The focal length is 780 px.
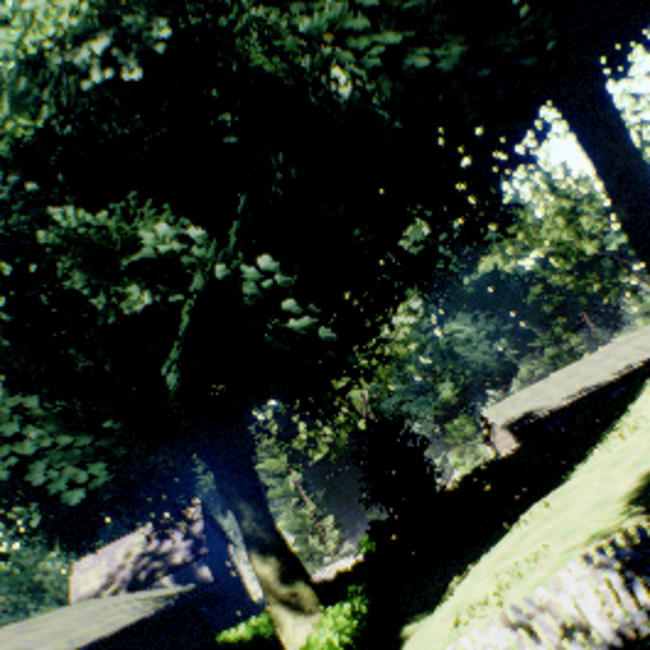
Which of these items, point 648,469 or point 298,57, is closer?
point 648,469

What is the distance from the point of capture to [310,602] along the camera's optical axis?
26989 millimetres

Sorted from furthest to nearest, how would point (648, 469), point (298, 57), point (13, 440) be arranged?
point (13, 440), point (298, 57), point (648, 469)

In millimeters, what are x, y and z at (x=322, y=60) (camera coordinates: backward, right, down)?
(-22405, -11, -7151)

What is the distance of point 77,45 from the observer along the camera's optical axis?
19957 mm

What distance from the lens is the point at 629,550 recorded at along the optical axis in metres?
9.72

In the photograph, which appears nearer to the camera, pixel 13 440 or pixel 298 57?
pixel 298 57

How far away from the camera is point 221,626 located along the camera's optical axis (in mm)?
52395

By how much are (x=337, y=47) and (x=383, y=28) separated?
1.47m

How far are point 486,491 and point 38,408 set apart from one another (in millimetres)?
27487

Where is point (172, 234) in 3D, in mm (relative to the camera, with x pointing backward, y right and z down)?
(-18565, -3464, -1998)

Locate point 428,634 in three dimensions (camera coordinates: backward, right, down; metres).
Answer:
(-16.94, 2.33, 6.98)

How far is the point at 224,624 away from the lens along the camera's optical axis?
5326 cm

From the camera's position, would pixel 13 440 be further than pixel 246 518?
No

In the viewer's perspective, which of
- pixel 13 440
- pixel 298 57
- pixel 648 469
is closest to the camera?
pixel 648 469

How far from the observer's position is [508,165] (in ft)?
97.0

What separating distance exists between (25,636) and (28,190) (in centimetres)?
1543

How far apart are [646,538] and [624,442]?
40.2 ft

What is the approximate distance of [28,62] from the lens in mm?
17941

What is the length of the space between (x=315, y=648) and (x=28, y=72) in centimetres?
1519

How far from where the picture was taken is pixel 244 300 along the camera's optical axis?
62.3 feet

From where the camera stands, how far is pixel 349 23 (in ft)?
70.6

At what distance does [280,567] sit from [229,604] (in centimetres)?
3277
